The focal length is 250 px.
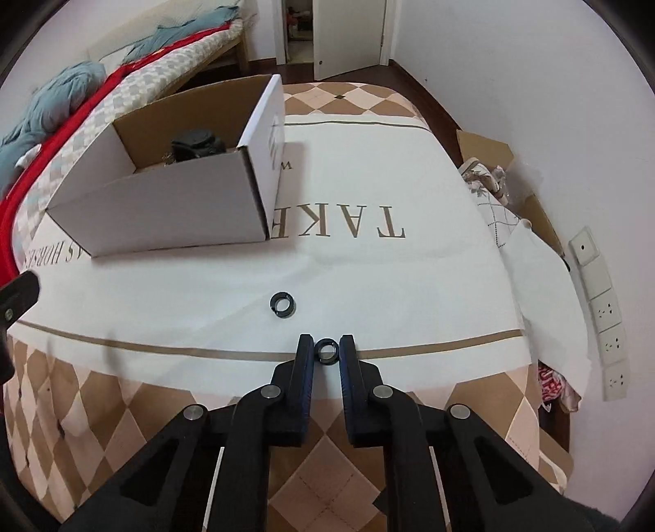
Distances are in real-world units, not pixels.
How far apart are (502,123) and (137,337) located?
1103mm

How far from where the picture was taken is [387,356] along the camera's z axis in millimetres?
128

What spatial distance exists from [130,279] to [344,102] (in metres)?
0.29

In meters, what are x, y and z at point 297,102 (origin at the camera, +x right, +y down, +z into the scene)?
(-0.034, -0.214, 0.253)

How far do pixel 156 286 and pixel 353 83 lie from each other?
37.1 centimetres

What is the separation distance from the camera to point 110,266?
0.15 m

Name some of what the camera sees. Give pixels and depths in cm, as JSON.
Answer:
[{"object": "checkered tablecloth", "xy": [327, 462], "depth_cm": 10.2}]

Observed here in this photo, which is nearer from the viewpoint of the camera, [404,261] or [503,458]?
[503,458]

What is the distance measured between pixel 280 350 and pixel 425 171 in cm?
18.7

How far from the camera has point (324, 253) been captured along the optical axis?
0.15 metres

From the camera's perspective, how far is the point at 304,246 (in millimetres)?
158

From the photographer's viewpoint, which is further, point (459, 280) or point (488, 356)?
point (459, 280)

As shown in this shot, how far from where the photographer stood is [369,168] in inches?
7.65

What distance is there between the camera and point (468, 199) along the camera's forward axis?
185 millimetres

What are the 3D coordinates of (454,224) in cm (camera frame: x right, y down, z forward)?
(9.7, -4.1, 17.0)

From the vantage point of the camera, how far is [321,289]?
0.14 metres

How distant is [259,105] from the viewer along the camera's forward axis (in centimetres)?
11.7

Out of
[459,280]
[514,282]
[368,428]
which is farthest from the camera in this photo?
[514,282]
